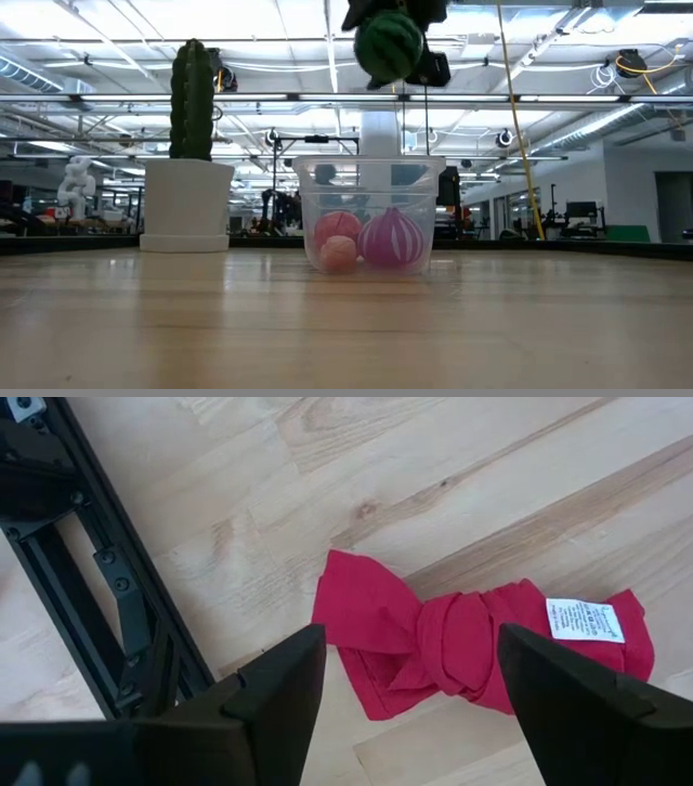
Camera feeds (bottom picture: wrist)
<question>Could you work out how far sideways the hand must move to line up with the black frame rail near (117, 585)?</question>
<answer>18.7 cm to the left.</answer>
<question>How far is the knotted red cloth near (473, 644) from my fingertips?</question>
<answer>12.0 cm.</answer>
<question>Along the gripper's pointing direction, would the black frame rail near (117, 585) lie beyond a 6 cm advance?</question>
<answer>Yes.</answer>
